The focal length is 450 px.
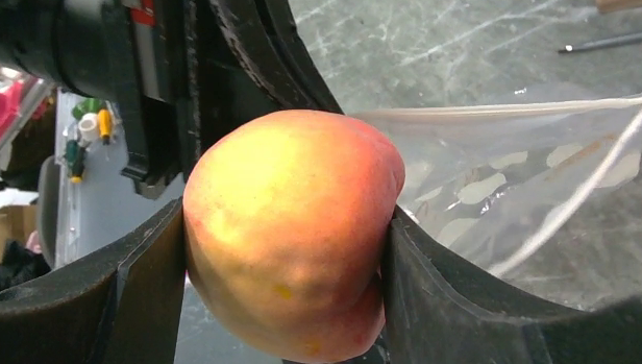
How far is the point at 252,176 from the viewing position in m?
0.119

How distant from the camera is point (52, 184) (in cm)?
96.3

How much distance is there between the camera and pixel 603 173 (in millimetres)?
317

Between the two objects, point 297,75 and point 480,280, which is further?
point 297,75

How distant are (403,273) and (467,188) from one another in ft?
0.901

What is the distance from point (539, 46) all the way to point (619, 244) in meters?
0.173

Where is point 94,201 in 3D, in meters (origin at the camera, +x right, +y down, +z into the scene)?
(-0.410, 0.035, 0.802)

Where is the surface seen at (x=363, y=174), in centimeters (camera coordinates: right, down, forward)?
(1.1, -0.2, 12.0)

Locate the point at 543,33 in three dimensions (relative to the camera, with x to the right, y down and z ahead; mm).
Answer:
(189, -126, 383)

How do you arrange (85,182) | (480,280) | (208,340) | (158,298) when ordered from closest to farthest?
(480,280) < (158,298) < (208,340) < (85,182)

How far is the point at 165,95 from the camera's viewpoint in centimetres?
15.4

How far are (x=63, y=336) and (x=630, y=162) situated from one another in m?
0.354

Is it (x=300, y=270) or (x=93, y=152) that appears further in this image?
(x=93, y=152)

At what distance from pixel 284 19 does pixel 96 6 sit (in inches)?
2.74

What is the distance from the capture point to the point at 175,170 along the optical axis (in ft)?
0.612

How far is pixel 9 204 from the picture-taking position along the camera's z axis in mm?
2306

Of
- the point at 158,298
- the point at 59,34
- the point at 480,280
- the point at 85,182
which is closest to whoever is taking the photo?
the point at 480,280

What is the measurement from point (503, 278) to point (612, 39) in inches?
7.87

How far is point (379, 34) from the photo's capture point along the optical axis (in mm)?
498

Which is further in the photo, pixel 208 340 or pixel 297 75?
pixel 208 340

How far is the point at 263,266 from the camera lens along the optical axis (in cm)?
11.4

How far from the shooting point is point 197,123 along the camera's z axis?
168mm
